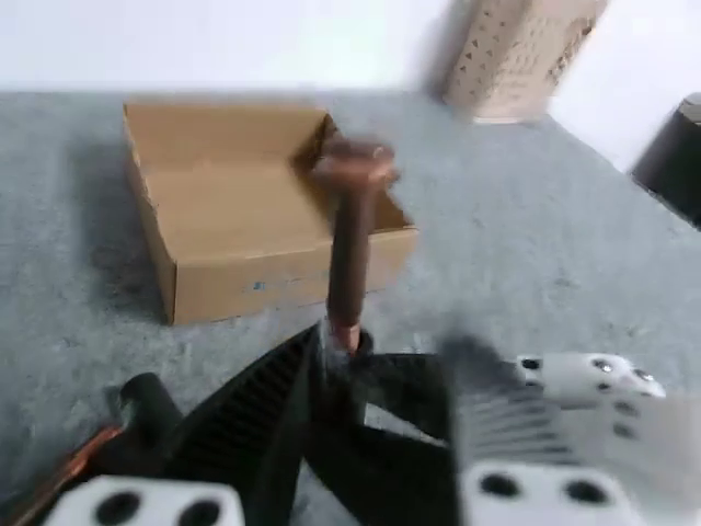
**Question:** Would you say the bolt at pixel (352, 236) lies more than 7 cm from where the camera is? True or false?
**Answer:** True.

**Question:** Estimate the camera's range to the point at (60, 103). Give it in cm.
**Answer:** 39.7

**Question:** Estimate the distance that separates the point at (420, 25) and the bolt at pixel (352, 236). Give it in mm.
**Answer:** 519

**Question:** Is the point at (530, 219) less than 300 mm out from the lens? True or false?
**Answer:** False.

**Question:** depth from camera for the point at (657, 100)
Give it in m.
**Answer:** 0.981

